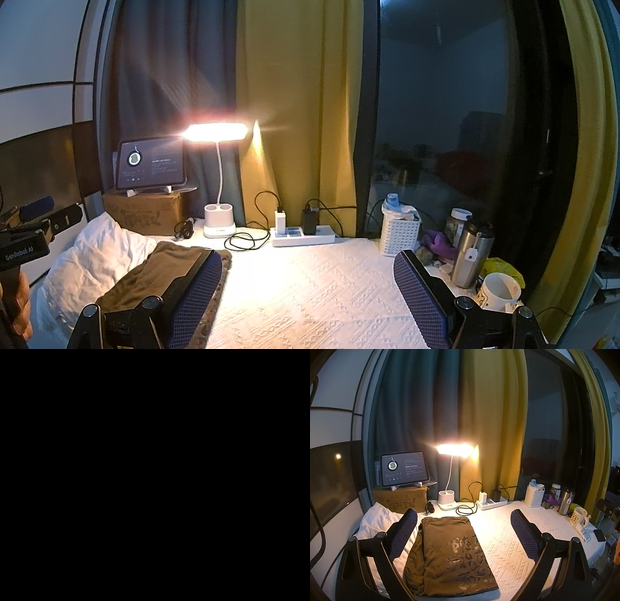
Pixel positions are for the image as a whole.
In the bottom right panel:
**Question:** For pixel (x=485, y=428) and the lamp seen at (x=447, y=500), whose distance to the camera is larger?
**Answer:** The lamp seen at (x=447, y=500)

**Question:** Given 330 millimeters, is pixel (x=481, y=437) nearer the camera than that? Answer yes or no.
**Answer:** No

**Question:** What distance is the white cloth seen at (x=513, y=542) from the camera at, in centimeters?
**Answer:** 39.3 centimeters

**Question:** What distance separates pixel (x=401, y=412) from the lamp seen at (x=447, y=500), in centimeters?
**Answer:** 54.7 centimeters

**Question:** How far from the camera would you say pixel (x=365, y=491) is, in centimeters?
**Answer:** 45.6 centimeters

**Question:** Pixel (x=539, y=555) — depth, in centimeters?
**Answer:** 5.4 centimeters

